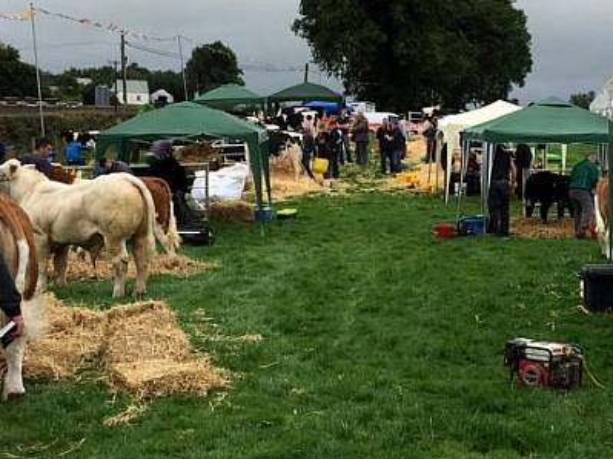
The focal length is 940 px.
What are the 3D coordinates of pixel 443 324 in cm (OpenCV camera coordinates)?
(151, 105, 1035)

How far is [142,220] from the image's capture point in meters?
12.2

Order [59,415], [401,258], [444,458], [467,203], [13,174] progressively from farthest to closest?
1. [467,203]
2. [401,258]
3. [13,174]
4. [59,415]
5. [444,458]

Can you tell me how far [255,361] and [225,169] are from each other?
561 inches

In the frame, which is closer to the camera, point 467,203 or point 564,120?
point 564,120

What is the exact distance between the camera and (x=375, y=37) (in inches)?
2411

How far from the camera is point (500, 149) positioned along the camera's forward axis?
62.2 feet

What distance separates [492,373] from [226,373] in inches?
92.9

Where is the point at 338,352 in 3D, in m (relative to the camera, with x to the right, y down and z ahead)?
(0.32, 1.21, 9.26)

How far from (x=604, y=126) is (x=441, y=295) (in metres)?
7.94

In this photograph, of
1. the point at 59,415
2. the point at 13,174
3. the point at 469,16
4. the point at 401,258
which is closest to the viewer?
the point at 59,415

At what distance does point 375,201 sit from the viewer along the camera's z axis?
25109mm

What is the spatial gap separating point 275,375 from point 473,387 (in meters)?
1.78

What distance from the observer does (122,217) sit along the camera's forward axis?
38.8ft

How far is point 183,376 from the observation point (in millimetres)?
7981

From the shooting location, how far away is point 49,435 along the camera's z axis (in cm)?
685

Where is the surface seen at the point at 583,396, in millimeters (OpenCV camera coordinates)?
(2196, 1329, 7390)

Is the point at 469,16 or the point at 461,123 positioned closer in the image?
the point at 461,123

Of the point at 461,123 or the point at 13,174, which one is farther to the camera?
the point at 461,123

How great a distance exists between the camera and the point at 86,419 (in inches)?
285

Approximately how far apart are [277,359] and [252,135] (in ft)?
34.7

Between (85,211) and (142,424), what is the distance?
5091 mm

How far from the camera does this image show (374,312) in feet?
36.8
